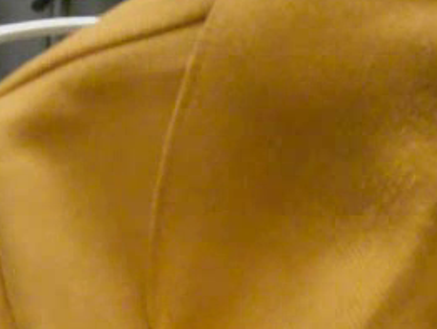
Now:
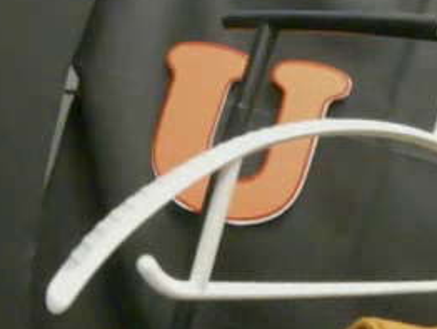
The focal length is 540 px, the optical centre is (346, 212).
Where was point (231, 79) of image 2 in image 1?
hidden
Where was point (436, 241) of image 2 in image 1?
hidden
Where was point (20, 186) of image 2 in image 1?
out of view
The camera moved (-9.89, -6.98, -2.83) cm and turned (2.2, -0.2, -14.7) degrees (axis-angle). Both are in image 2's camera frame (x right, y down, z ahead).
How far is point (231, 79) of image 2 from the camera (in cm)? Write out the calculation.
In image 1: hidden, so can't triangulate
Depth by eye ≈ 74.8 cm
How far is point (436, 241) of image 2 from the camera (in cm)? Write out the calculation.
In image 1: hidden, so can't triangulate
Depth by eye ≈ 70.5 cm
